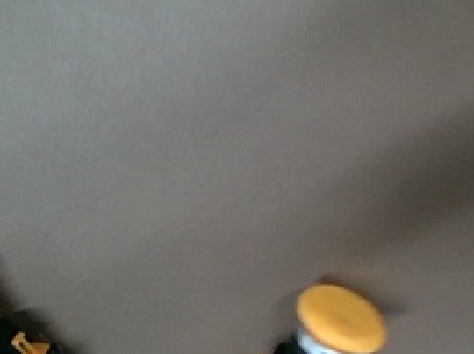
Prompt: Teleop here, how wide is the yellow button at pixel 343,319 so I can set the jaws?
Response: 1.5 inches.

